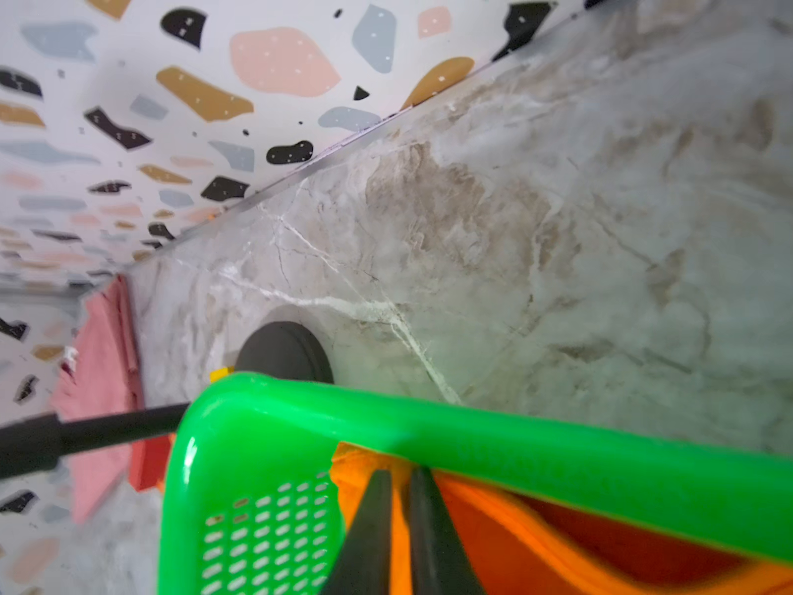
To point the jaws dead-on at the green basket at <252, 521>, how much should they move horizontally and vertically in the gripper frame? Adjust 0.078 m to the left and 0.086 m down.
please estimate depth for the green basket at <252, 521> Looks like 0.171 m.
